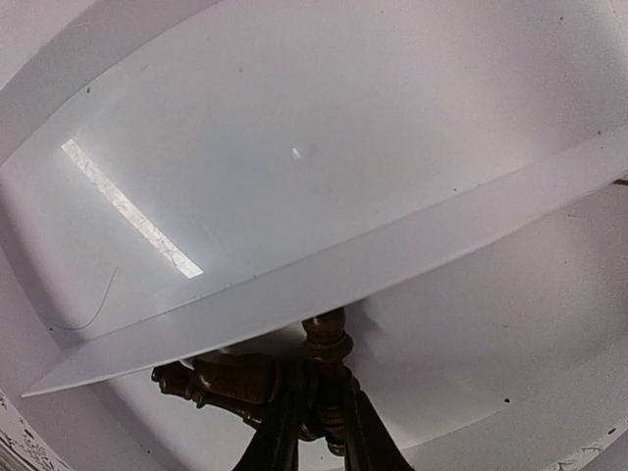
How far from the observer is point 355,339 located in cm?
10.3

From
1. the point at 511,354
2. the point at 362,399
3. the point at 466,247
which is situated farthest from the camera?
the point at 511,354

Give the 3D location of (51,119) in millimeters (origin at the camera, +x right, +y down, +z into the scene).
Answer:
(-87, -38, 82)

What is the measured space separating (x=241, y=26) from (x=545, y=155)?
0.097 metres

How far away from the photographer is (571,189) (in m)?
0.065

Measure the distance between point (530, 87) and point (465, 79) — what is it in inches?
0.90

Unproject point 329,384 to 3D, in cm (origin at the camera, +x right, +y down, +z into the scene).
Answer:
(0.4, 4.6, 9.4)

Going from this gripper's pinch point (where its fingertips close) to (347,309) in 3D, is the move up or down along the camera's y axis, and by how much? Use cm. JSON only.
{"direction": "up", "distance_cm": 2.9}

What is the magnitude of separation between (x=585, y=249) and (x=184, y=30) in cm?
14.9

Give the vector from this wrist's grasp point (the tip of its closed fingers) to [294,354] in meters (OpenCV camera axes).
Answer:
(-0.008, -0.012, 0.011)

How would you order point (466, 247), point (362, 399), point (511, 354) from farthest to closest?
point (511, 354)
point (362, 399)
point (466, 247)

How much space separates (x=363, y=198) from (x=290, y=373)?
0.183 ft

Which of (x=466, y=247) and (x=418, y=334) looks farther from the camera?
(x=418, y=334)

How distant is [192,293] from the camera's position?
0.326ft

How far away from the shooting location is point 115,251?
9.5 cm

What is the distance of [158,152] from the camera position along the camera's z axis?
3.41 inches

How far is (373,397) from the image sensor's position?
0.366 ft

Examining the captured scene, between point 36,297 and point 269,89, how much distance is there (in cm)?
12.2

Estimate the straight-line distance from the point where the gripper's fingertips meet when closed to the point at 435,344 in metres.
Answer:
0.043

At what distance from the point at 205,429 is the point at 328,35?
0.148 metres

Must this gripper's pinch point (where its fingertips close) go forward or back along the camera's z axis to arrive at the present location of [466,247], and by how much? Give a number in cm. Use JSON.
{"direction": "back", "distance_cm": 3.0}

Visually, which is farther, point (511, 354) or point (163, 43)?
point (511, 354)

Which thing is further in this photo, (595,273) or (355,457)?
(595,273)

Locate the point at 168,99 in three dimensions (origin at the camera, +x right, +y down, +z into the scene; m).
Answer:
(-0.041, -0.037, 0.082)

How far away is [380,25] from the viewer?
77 mm

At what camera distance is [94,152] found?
8.6 cm

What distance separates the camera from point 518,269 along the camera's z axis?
0.096 meters
